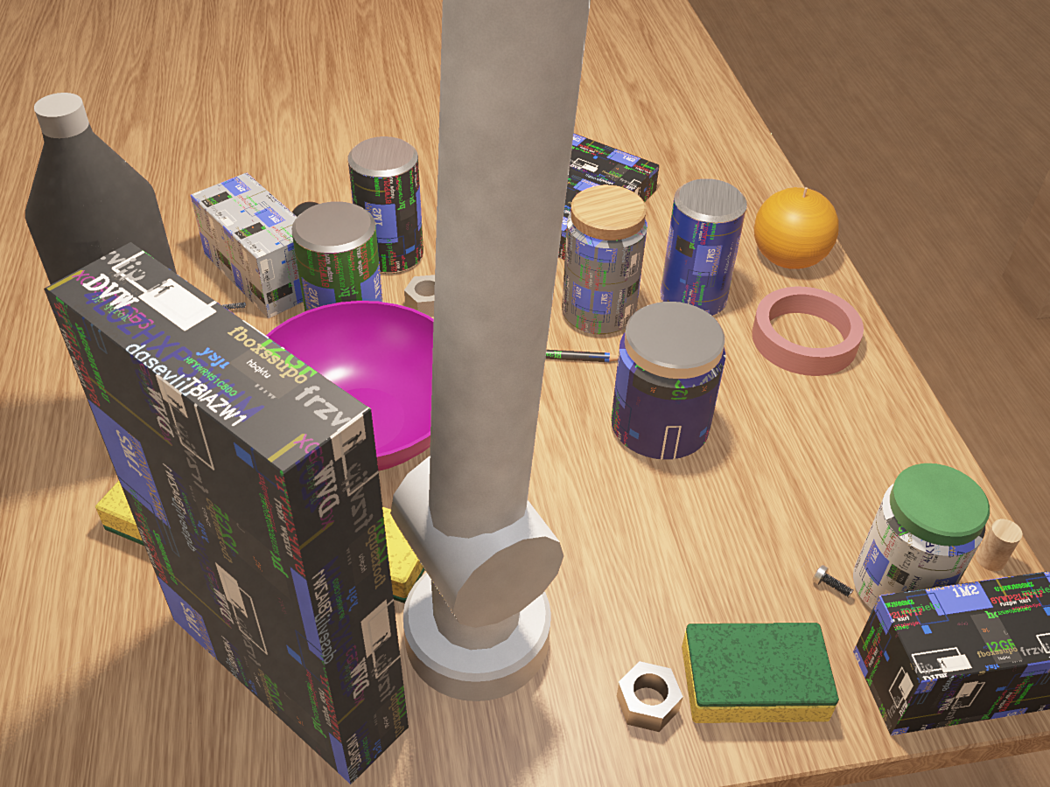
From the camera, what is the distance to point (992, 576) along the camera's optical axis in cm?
82.4

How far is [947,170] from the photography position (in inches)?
101.64

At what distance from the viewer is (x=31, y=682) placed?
0.742 m

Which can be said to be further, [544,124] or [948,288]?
[948,288]

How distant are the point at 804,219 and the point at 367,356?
1.446 ft

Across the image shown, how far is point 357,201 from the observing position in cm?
101.1

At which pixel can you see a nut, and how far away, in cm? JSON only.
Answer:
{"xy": [655, 682], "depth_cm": 74.2}

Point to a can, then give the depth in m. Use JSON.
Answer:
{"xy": [337, 254], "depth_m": 0.920}

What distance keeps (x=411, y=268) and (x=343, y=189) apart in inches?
6.27

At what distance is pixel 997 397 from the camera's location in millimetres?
2037

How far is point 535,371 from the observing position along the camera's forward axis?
1.846ft

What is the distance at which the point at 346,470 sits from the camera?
0.508 metres

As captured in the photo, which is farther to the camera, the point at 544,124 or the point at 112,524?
the point at 112,524

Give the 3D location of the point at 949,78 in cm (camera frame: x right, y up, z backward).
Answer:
(116.1, 86.2, -289.7)

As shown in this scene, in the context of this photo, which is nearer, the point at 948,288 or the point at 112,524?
the point at 112,524

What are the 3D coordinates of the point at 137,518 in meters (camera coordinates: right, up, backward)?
(-0.250, -0.081, -0.686)

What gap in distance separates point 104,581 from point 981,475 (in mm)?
714

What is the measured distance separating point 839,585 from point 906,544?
0.086m

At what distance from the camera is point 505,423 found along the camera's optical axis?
575mm
